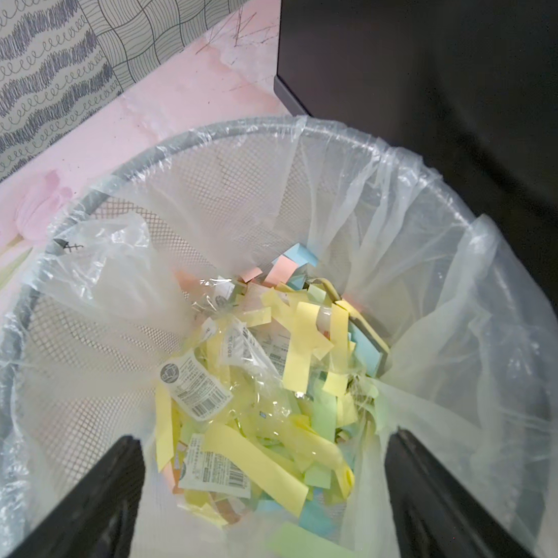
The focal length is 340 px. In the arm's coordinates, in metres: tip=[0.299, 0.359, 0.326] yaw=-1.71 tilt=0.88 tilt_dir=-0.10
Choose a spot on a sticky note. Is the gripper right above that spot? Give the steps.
Sticky note: pixel (301, 547)
Where the gripper would land: (272, 429)
Offset right in the image: about 0.015 m
Offset up in the image: about -0.050 m
Image right, in the arm's axes = (cos(yaw), sin(yaw)) = (cos(-1.71), sin(-1.71)) = (-0.139, -0.990)
Image up, in the arm's axes = (-sin(yaw), cos(yaw)) = (0.990, -0.139)
Move = offset right * image right + offset up * image up = 0.015 * (-0.139, -0.990) + (-0.050) * (0.990, -0.139) = (-0.052, -0.008) m
Target = tip + move = (0.299, 0.359) + (-0.052, -0.008) = (0.247, 0.351) m
Distance to move = sqrt((-0.052)^2 + (-0.008)^2) = 0.053 m
Lined up (within 0.02 m)? 0.053 >= 0.02, so no
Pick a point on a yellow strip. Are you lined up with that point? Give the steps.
Yellow strip: pixel (226, 443)
Where the gripper would land: (272, 429)
Offset right in the image: about -0.032 m
Offset up in the image: about -0.009 m
Image right, in the arm's axes = (cos(yaw), sin(yaw)) = (cos(-1.71), sin(-1.71)) = (-0.139, -0.990)
Image up, in the arm's axes = (-sin(yaw), cos(yaw)) = (0.990, -0.139)
Move = offset right * image right + offset up * image up = -0.032 * (-0.139, -0.990) + (-0.009) * (0.990, -0.139) = (-0.004, 0.033) m
Target = tip + move = (0.299, 0.359) + (-0.004, 0.033) = (0.295, 0.392) m
Distance to move = sqrt((-0.004)^2 + 0.033^2) = 0.033 m
Lined up (within 0.02 m)? 0.033 >= 0.02, so no
